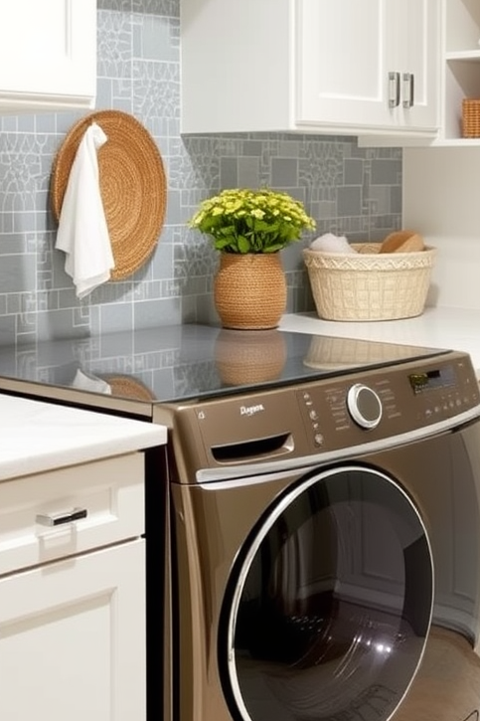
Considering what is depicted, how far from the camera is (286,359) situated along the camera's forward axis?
2.65 metres

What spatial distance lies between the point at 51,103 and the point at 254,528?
2.78 ft

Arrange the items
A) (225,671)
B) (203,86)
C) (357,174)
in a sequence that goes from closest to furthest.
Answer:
(225,671) < (203,86) < (357,174)

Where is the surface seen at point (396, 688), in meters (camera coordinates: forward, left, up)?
(2.58, -0.29, -0.62)

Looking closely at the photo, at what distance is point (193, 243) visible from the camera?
3.32m

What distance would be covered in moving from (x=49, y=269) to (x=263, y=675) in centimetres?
110

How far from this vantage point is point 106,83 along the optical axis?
3043 millimetres

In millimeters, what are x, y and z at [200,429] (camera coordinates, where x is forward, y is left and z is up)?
(2180, 64, -110)

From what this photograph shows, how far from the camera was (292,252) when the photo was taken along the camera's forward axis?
361 cm

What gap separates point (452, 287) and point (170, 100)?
1.10 meters

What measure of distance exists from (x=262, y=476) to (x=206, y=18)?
138 centimetres

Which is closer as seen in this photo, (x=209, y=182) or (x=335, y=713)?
(x=335, y=713)

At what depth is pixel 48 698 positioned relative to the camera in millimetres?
2083

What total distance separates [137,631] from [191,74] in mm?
1521

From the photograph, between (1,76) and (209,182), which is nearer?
(1,76)

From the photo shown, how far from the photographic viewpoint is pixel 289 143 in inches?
140

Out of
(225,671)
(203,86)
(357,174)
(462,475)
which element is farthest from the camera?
(357,174)

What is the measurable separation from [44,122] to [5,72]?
57 centimetres

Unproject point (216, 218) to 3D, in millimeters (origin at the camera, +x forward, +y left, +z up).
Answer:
(3053, 54, 323)

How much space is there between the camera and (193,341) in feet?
9.67

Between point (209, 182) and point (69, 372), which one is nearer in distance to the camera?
point (69, 372)

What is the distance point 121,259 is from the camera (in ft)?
10.2

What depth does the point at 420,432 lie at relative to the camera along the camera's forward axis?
259 cm
